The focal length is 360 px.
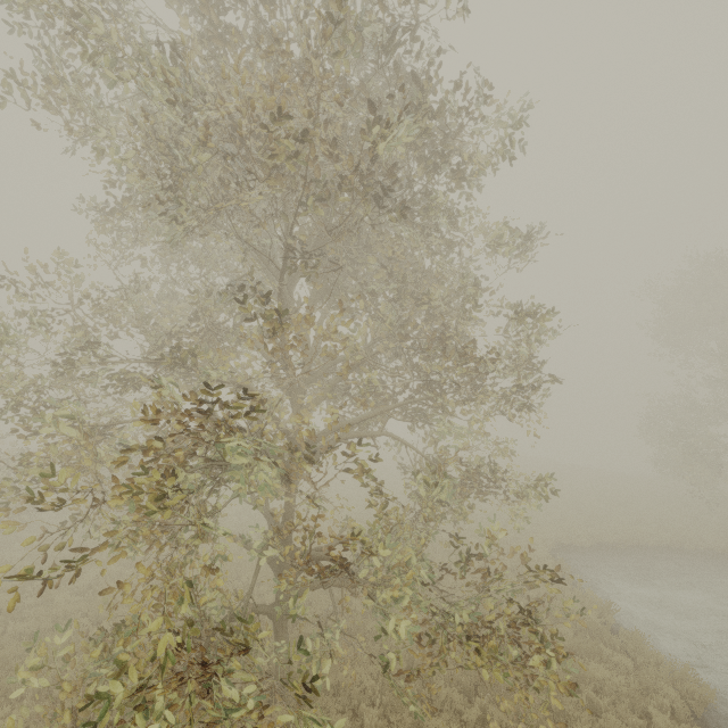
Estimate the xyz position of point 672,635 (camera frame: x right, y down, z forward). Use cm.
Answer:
(966, 848, 1138)

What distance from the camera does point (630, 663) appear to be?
920 cm

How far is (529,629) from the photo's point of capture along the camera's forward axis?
5.34 meters

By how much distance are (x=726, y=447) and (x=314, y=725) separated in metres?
29.5

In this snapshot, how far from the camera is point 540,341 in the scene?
795 centimetres

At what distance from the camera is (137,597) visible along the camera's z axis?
1114cm

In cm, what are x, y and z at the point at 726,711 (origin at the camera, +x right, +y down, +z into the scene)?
(844, 810, 848)

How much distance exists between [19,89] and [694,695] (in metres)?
17.2

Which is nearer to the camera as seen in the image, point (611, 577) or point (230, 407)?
point (230, 407)

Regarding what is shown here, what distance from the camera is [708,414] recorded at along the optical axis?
22.9 metres

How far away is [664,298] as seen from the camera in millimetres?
25391

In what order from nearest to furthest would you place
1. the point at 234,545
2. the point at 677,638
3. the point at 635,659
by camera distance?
the point at 635,659 < the point at 677,638 < the point at 234,545

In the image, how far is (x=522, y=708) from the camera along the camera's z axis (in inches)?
237

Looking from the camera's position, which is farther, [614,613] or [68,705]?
[614,613]

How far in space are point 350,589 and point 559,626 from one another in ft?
23.8

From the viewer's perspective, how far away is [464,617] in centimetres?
501

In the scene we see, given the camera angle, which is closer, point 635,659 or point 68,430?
point 68,430

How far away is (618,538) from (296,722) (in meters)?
21.2

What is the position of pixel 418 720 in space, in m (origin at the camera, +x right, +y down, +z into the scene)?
(1.12, 7.37, 7.53)

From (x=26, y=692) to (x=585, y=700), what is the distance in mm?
12106

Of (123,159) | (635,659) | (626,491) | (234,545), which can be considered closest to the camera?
(123,159)

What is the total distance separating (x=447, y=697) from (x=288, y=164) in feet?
34.8

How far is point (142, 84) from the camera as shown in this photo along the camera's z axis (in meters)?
4.51
